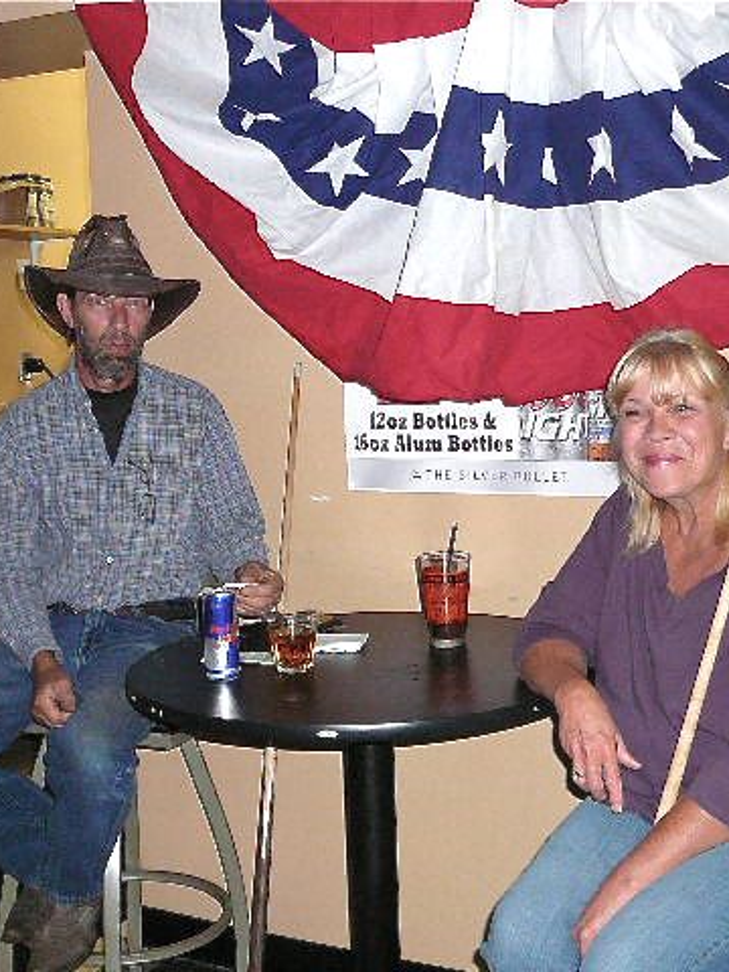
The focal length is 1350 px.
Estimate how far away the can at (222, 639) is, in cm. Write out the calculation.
Edges: (220, 587), (219, 680)
Real span ≈ 14.5 cm
Span in the image = √((220 - 219)² + (680 - 587)²) = 93 px
Distance from the camera = focal length · real span / span in the image = 1350 · 14.5 / 93 = 210.5 cm
